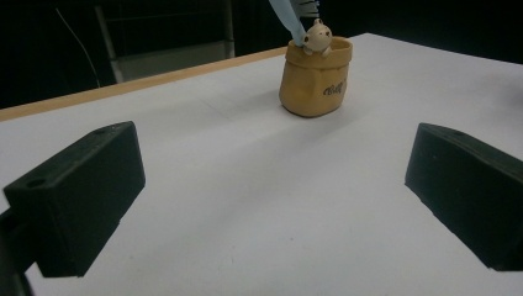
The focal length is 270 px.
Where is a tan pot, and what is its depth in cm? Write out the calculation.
Pixel: (312, 88)
Opposite edges: (283, 71), (347, 80)
Apparent size = sqrt((347 - 283)^2 + (80 - 71)^2) = 65 px
Physical size ≈ 7.7 cm
Depth = focal length * physical size / apparent size = 270 * 7.7 / 65 = 32.0 cm
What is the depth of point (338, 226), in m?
0.19
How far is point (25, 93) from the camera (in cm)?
133.6
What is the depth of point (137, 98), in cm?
37.0
